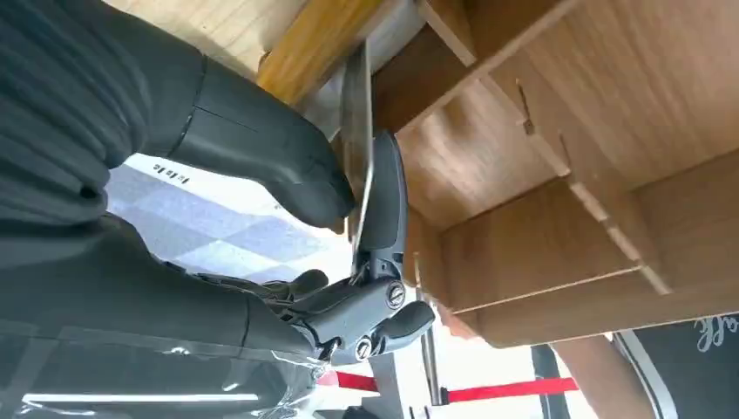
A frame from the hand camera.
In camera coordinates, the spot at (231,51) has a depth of 20.0 cm.
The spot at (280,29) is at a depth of 19.1 cm.
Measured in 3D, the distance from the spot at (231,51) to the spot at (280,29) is 3.0 cm.
